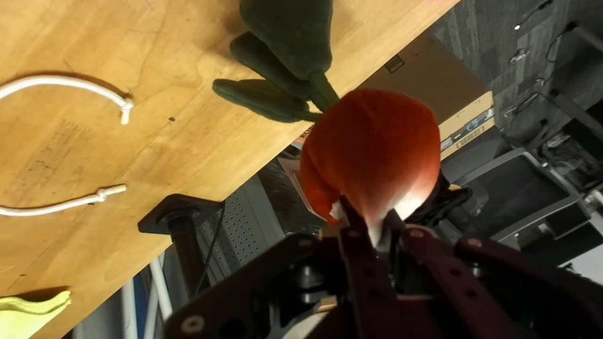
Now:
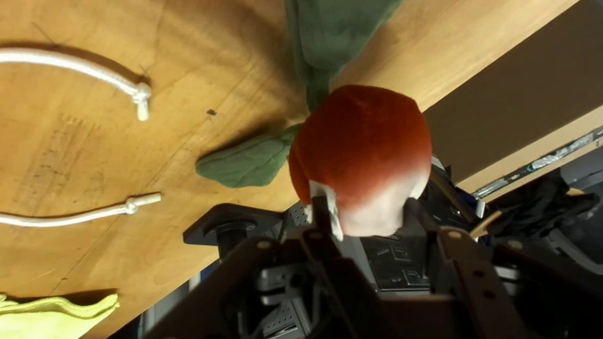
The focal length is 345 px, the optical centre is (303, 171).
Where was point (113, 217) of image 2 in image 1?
[82, 207]
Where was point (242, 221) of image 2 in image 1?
[189, 209]
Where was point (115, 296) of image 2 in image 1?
[67, 293]
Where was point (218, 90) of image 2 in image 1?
[178, 103]
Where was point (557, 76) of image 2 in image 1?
[424, 95]
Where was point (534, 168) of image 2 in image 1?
hidden
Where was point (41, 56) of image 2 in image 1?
[66, 80]
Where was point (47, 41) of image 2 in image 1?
[69, 71]
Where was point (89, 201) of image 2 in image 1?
[66, 192]
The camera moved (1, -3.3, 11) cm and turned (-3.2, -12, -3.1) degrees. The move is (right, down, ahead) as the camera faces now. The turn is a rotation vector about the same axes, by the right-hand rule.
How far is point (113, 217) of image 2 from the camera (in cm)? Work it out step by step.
In image 1: (82, 207)
Lens distortion: small
Without the rotation = (82, 207) rotated by (3.2, 12, 3.1) degrees = (173, 176)
Parallax in x = 173 - 113 = 60 px
Pixels from centre = 173 - 303 = -130 px
Depth = (focal length × move right - pixels from centre × move ahead) / parallax = (345 × 1 - (-130) × 11) / 60 = (345 - (-1430)) / 60 = 1775 / 60 = 29.6 cm
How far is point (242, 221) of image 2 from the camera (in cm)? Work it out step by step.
In image 1: (189, 209)
Lens distortion: small
Without the rotation = (189, 209) rotated by (3.2, 12, 3.1) degrees = (264, 184)
Parallax in y = 184 - 221 = -37 px
Pixels from centre = 184 - 171 = 13 px
Depth = (focal length × move down - pixels from centre × move ahead) / parallax = (345 × (-3.3) - 13 × 11) / (-37) = (-1138.5 - 143) / (-37) = -1281.5 / (-37) = 34.6 cm
